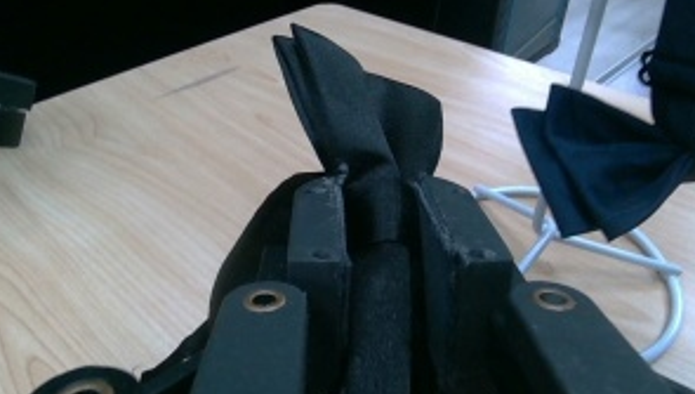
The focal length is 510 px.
Input: how far behind pixel 24,364, depth-wise, is pixel 107,97 in mm? Format: JSON
Output: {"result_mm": 210}
Input: Depth of pixel 31,95 from the viewer in mm? Format: JSON
Output: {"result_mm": 380}
Input: In terms of depth, which comes first from the camera: pixel 557,267 or pixel 269,34? Format: JSON
Output: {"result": "pixel 557,267"}
Input: I need the actual distance from pixel 331,22 to pixel 557,267, not the on-screen one. Answer in mm. Format: JSON
Output: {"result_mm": 410}
Input: Please tell me the depth of pixel 437,296 as seen from the camera. Answer in mm. Format: JSON
Output: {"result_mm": 82}
Input: Along the viewing direction, how far away is pixel 331,22 in mm? Format: JSON
Output: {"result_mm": 589}
Input: Could you work out the distance between pixel 269,34 and pixel 31,95 in mm? Format: JSON
Output: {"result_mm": 257}
